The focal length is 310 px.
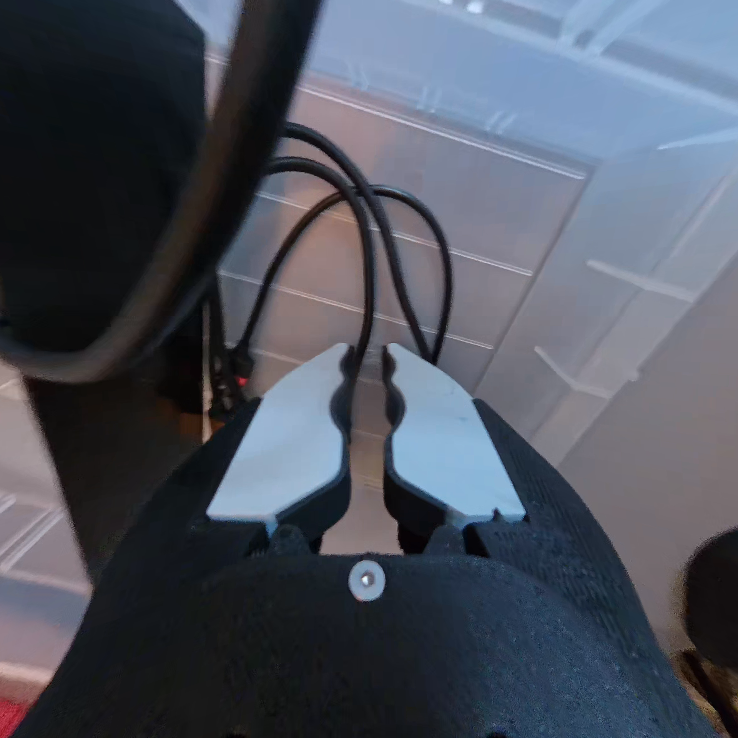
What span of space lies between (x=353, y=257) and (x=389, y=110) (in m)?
0.049

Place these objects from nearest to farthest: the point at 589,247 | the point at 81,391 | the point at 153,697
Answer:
the point at 153,697, the point at 81,391, the point at 589,247

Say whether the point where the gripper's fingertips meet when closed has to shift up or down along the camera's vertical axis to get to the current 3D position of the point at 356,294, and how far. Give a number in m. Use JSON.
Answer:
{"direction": "up", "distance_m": 0.024}

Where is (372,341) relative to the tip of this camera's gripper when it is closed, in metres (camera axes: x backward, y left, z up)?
(-0.002, -0.002, 0.004)

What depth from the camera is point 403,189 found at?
115 millimetres

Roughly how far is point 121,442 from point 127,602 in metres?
0.071

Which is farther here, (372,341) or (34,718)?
(372,341)

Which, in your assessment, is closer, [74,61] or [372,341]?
[74,61]

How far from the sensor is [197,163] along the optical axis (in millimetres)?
32

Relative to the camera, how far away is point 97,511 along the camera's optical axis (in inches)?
3.96

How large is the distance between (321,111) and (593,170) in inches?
3.80

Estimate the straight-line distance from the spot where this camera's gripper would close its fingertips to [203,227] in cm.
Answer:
11.1

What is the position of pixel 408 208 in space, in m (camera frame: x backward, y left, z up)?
(-0.118, -0.015, 0.061)

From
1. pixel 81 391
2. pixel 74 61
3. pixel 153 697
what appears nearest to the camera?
pixel 153 697

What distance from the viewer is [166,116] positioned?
0.086 m

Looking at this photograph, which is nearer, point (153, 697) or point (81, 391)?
point (153, 697)

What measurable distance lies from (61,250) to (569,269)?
0.158 metres

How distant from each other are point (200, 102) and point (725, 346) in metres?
0.225

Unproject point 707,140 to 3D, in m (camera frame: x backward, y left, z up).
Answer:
(-0.074, -0.081, 0.055)

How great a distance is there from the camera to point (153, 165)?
0.086m

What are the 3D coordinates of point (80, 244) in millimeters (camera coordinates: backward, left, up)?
(-71, 66, 28)

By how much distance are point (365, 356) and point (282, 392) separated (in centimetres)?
6.2

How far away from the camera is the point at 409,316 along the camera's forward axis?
133mm

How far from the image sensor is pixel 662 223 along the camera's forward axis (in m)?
0.083

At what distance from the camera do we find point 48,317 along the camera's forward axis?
0.220 feet

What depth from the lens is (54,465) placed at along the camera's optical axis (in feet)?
0.267

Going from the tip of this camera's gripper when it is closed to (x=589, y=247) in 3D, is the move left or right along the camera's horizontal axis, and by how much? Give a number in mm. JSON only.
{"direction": "right", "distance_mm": 77}
